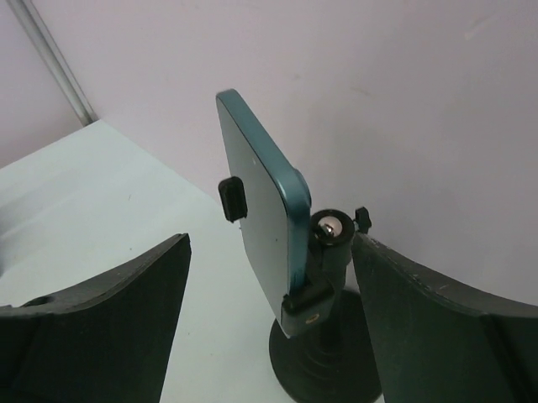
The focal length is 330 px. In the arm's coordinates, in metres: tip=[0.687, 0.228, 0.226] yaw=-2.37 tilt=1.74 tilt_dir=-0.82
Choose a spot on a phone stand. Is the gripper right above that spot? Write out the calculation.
Phone stand: at (322, 365)
Where the gripper would land: (270, 240)
Gap right in the picture ≈ 0.028 m
Gap up in the picture ≈ 0.020 m, ignoring height (the point only appears below the landing spot because of the viewpoint)
Picture right, in the arm's axes = (cos(yaw), sin(yaw)) = (cos(-2.37), sin(-2.37)) = (-0.717, -0.697)
Picture up, in the arm's axes = (-sin(yaw), cos(yaw)) = (0.697, -0.717)
Move = gap right · picture right + gap up · picture up = 0.028 · (-0.717, -0.697) + 0.020 · (0.697, -0.717) = (-0.006, -0.034) m
Goal = tip + move = (0.687, 0.228) + (-0.006, -0.034) = (0.681, 0.194) m
Length of the move = √((-0.006)² + (-0.034)²) = 0.035 m
Lined up (within 0.02 m)? 0.035 ≥ 0.02, so no
